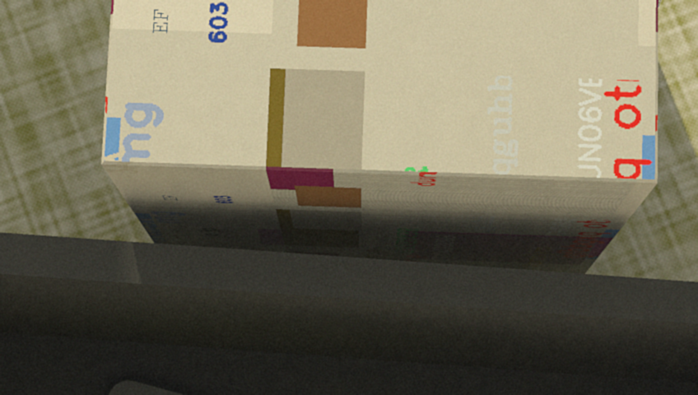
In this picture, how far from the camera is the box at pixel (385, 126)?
Roughly 50.4 centimeters from the viewpoint.

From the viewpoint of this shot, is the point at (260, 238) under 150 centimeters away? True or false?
true

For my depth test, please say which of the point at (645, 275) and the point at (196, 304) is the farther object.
It's the point at (645, 275).

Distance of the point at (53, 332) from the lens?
I'd say 69.0 centimeters.

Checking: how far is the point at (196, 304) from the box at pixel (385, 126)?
Straight line: 10.9 centimeters.

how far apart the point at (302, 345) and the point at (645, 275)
It comes to 13.9 centimeters.

